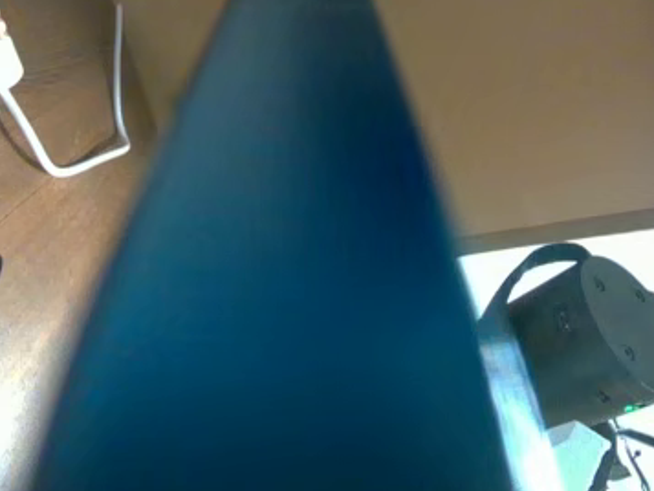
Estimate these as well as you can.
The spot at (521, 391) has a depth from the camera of 23.4 cm.
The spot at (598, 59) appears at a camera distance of 79.7 cm.
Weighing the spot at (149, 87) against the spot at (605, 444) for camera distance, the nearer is the spot at (605, 444).
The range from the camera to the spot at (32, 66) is 55.3 cm.
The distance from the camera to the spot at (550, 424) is 23.5 cm.
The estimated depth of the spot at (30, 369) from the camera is 47.0 cm.
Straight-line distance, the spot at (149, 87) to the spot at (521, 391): 75.8 cm.
